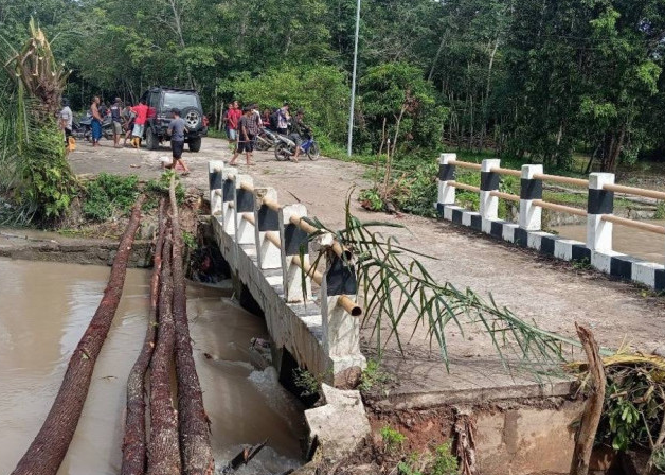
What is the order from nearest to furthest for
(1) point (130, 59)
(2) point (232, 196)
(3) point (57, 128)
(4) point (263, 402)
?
1. (4) point (263, 402)
2. (2) point (232, 196)
3. (3) point (57, 128)
4. (1) point (130, 59)

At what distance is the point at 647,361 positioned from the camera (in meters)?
4.38

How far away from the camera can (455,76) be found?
35.4 m

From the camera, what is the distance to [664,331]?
567 cm

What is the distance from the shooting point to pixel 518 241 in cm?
959

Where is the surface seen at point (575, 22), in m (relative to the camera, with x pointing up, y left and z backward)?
(7.47, -8.46, -26.07)

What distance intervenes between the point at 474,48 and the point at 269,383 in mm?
28277

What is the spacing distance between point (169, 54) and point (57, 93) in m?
23.8

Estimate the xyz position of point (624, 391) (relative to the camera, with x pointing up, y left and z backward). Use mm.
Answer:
(-889, -1683, -4311)

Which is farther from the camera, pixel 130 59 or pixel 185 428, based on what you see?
pixel 130 59

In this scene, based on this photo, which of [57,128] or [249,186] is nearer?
[249,186]

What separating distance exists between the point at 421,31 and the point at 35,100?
23.8m

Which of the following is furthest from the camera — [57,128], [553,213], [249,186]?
[553,213]

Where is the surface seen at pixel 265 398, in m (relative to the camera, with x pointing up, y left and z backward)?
(-1.46, 0.61, -6.76)

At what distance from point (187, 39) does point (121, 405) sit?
32261 mm

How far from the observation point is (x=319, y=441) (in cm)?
409

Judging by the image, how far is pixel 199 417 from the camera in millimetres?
5065

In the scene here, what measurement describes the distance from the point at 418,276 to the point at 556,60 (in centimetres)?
2067

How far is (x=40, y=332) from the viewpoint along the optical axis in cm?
863

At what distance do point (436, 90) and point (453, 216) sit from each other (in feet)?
80.7

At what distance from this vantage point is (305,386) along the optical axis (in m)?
5.75

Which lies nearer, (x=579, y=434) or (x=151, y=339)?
(x=579, y=434)

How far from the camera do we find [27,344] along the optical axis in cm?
818
